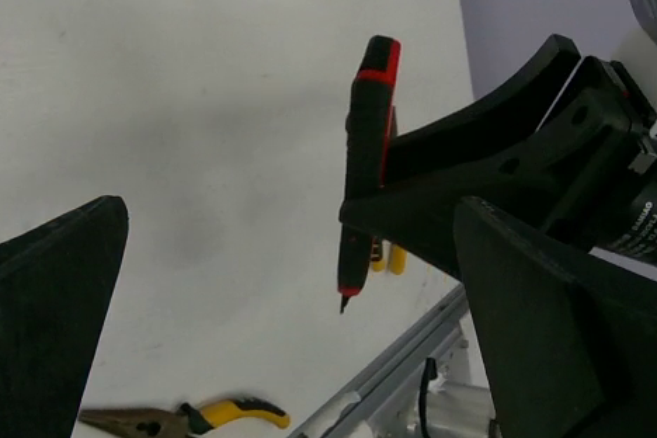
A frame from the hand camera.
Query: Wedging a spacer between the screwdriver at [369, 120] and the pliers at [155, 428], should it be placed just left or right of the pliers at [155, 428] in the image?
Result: right
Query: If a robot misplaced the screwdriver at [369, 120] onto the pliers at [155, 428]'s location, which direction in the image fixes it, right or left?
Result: right
